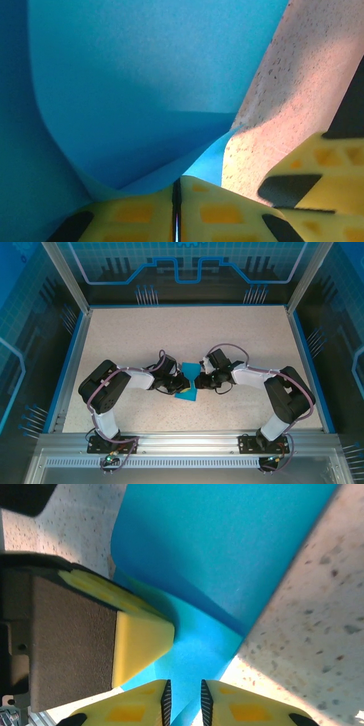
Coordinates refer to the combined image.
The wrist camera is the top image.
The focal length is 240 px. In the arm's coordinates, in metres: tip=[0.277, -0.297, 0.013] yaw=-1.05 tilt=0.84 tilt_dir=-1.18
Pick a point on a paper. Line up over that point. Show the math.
Paper: pixel (149, 61)
Going straight down, the gripper lands at: (170, 181)
Offset right in the image ≈ -0.007 m
Offset up in the image ≈ 0.054 m
Image right, in the arm's axes = (cos(yaw), sin(yaw)) = (cos(-1.05), sin(-1.05)) = (0.498, -0.867)
Image up, in the arm's axes = (-sin(yaw), cos(yaw)) = (0.867, 0.498)
Move = offset right · image right + offset up · image up = -0.007 · (0.498, -0.867) + 0.054 · (0.867, 0.498) = (0.043, 0.033) m
Target = tip + move = (0.277, -0.297) + (0.043, 0.033) = (0.320, -0.264) m
Distance to move = √(0.043² + 0.033²) = 0.054 m
Lined up before the move (within 0.02 m)? 0.054 ≥ 0.02, so no
